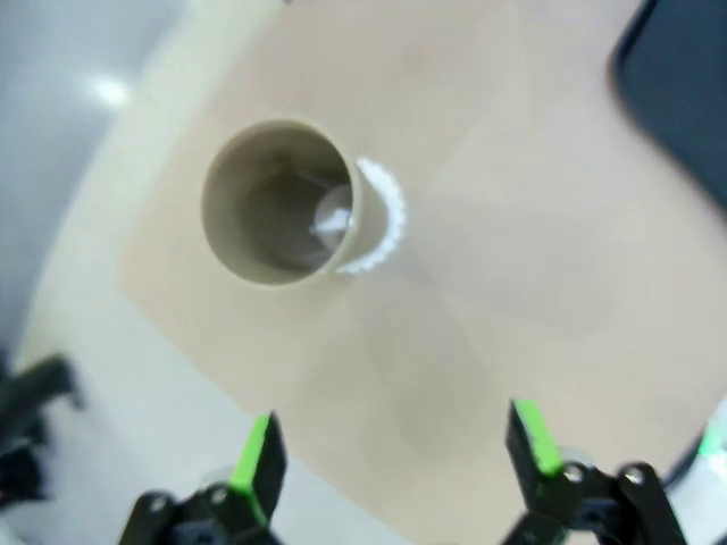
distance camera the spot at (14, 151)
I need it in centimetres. 66.5 centimetres
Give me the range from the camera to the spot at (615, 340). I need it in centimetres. 30.8 centimetres
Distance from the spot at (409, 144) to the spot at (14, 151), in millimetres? 911 millimetres
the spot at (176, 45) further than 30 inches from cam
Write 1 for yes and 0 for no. 0
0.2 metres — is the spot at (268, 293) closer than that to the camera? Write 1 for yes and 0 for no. 0
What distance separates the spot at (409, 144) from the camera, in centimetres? 33.3 centimetres
